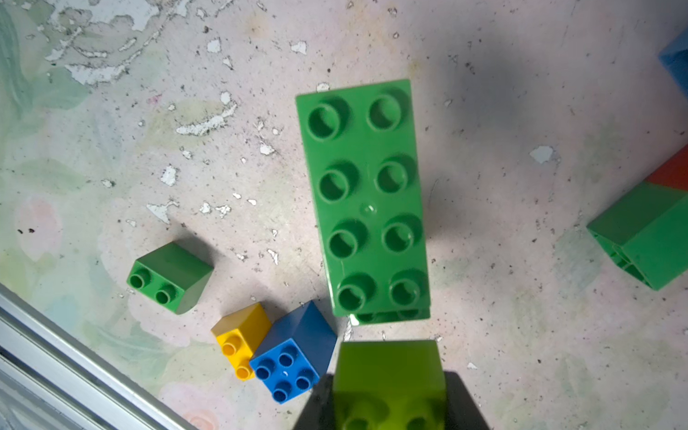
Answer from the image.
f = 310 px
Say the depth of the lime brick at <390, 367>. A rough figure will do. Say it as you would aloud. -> eighty-eight millimetres
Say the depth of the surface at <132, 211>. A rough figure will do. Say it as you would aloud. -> two hundred twenty millimetres
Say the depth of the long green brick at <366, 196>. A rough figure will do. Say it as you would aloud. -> eighty-nine millimetres
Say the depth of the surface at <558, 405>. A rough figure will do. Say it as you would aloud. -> two hundred one millimetres
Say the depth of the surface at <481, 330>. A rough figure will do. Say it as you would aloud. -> one hundred ninety-eight millimetres
